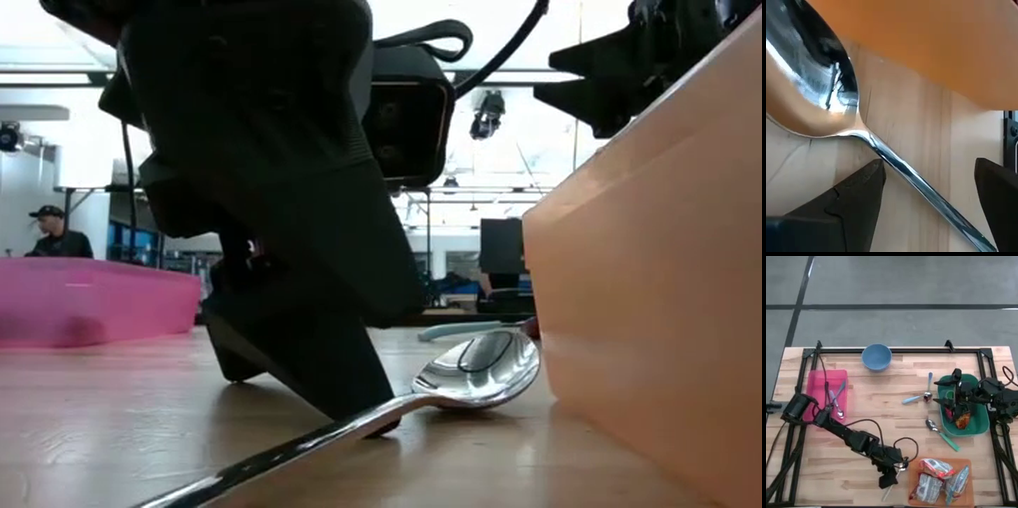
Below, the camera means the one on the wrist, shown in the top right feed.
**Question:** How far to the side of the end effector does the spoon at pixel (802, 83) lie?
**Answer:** left by 1.8 inches

